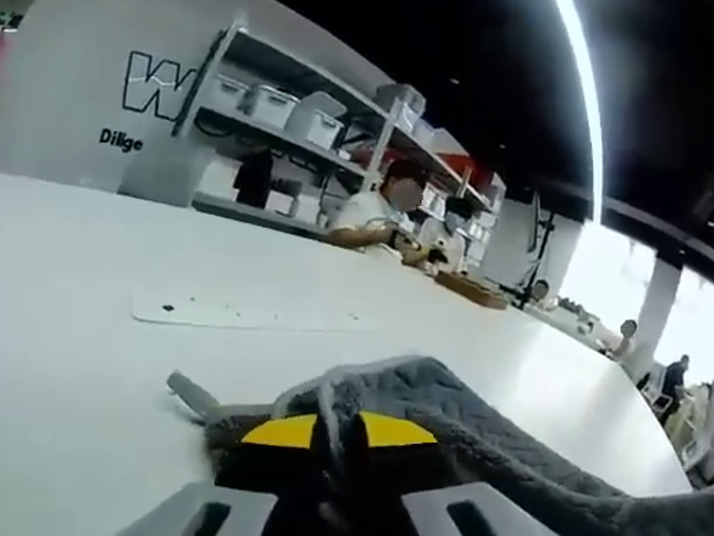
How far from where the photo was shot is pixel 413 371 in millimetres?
194

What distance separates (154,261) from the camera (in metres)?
0.291

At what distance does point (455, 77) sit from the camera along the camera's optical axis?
8.961 feet

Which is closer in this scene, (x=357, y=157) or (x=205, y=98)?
(x=205, y=98)

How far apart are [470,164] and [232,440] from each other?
4978 mm

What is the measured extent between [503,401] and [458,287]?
3.016 ft

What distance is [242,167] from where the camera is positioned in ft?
7.066

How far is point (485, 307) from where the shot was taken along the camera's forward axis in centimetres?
107.5

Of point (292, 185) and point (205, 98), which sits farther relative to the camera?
point (292, 185)

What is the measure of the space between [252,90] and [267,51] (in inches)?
12.04

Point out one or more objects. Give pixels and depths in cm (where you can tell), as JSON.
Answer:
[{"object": "grey towel", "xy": [503, 438], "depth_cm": 15.8}, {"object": "long ceiling light strip", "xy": [576, 49]}, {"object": "windows", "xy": [602, 281]}, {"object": "white counter", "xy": [28, 310]}]

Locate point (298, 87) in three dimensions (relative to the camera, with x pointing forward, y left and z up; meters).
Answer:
(2.238, 0.466, 1.541)

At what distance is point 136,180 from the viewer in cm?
124.9

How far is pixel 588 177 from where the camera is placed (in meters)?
3.468

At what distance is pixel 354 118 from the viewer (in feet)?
9.049

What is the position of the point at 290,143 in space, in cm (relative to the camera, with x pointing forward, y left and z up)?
(207.1, 47.7, 91.7)

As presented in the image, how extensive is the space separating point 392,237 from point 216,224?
0.909 m

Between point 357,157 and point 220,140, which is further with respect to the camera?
point 357,157
